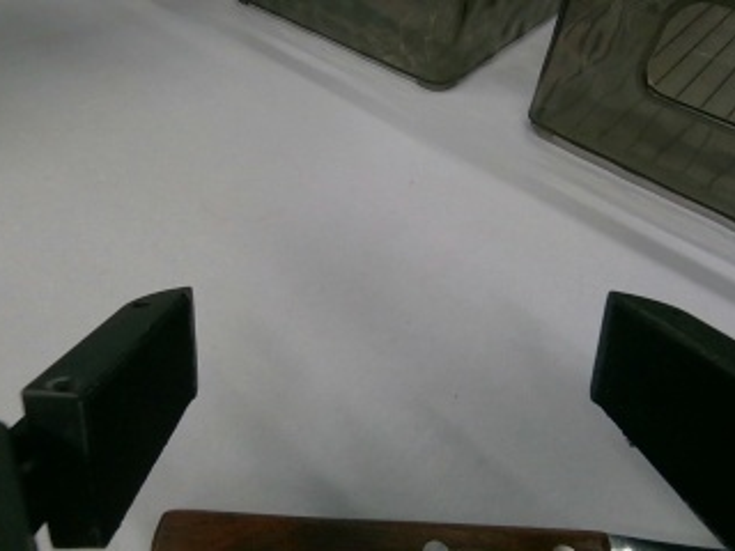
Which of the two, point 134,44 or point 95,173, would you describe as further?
point 134,44

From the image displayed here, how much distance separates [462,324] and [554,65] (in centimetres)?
10.2

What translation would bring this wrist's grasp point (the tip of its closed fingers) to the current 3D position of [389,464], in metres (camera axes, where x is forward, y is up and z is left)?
(0.012, -0.041, -0.002)

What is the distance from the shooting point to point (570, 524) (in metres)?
0.117

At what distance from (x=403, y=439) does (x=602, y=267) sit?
0.087 m

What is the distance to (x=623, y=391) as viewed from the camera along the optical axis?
3.46 inches

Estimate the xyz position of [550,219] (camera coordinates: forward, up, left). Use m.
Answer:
(0.176, 0.020, -0.063)

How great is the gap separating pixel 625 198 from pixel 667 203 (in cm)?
1.4

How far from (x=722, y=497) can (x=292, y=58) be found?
0.768 ft

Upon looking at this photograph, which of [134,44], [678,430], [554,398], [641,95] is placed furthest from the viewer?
[134,44]

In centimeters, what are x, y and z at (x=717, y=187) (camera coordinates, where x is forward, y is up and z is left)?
(16.8, 2.9, -11.4)

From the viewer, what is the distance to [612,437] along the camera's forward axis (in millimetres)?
130

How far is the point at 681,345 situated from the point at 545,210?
110 millimetres

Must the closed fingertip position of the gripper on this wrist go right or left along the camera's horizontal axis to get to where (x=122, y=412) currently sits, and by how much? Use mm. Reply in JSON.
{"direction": "left", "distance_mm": 37}

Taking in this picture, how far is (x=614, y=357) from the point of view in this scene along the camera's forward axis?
0.090 m

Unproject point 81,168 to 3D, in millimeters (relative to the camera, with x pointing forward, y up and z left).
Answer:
(193, 43, 114)

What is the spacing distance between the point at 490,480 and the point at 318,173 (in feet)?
0.400

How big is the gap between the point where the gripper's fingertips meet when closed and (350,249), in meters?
0.058

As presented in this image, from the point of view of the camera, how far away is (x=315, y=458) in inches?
4.94

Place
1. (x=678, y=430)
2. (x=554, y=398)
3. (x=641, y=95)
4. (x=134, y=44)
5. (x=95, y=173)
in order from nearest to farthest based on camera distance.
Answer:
(x=678, y=430), (x=554, y=398), (x=641, y=95), (x=95, y=173), (x=134, y=44)

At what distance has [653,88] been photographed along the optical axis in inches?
6.37

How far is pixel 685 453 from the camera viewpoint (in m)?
0.075

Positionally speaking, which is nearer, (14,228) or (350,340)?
(350,340)

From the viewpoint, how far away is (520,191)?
184 mm

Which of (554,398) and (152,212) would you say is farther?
(152,212)

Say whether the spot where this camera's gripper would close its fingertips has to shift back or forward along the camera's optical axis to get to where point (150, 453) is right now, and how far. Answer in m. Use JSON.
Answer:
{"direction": "back", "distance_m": 0.040}

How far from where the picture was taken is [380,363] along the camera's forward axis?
0.142 metres
